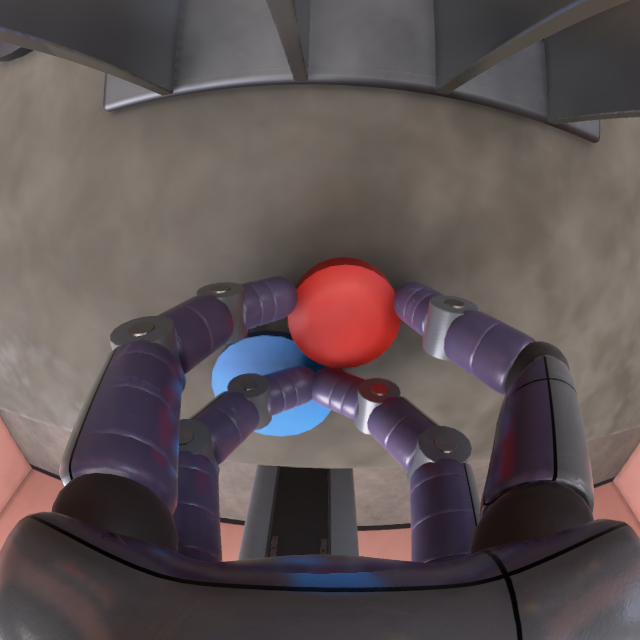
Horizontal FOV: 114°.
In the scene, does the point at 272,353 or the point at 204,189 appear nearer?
the point at 204,189

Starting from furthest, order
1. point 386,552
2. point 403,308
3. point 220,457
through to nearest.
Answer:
point 386,552, point 403,308, point 220,457

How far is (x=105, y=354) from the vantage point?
0.573 feet

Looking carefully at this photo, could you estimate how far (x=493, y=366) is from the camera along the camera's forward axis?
8.9 cm

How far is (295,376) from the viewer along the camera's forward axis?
148 mm

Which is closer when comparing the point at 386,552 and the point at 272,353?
the point at 272,353

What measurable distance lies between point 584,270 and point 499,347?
12.3cm

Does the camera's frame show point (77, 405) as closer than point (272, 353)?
No

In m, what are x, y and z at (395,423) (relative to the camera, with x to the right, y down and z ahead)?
(0.030, 0.041, 0.120)

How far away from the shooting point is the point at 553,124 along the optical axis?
0.109 metres

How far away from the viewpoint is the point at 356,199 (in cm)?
13.7

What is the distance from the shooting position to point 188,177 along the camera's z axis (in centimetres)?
13.3

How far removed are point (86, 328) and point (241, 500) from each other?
156.4cm

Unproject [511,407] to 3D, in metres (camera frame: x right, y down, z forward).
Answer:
(0.045, 0.020, 0.064)

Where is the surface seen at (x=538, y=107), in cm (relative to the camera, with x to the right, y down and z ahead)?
(10.4, -10.1, 10.5)

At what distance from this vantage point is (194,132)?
124 mm

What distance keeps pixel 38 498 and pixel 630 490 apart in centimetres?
411.4

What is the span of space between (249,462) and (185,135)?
0.677 ft

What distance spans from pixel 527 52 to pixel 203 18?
5.96 inches

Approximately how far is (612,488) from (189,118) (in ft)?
9.603

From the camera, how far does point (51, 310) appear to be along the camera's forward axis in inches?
6.39

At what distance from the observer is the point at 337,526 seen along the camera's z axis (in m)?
0.553

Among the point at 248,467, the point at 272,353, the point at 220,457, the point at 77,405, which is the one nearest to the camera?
the point at 220,457
